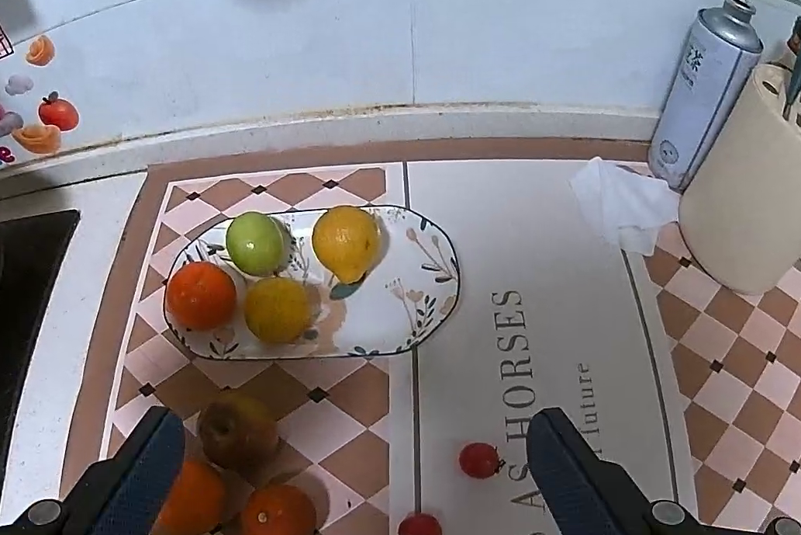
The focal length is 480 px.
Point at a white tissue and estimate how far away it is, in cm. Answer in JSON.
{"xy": [626, 205], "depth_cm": 45.5}
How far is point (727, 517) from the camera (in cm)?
28.7
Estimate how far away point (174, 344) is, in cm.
44.1
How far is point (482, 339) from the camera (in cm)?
41.0
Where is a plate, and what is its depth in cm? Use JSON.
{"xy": [410, 292], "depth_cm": 43.4}
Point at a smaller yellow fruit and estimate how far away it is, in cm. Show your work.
Location: (346, 233)
Edge pixels: (322, 215), (372, 265)
Span in the image = sqrt((372 - 322)^2 + (265 - 215)^2) = 71 px
Real span ≈ 6.1 cm
Distance from the camera = focal length * real span / span in the image = 480 * 6.1 / 71 = 41.2 cm
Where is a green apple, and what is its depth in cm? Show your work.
Location: (255, 236)
Edge pixels: (226, 243), (288, 243)
Span in the image = 288 - 226 = 62 px
Real span ≈ 5.8 cm
Distance from the camera = focal length * real span / span in the image = 480 * 5.8 / 62 = 44.9 cm
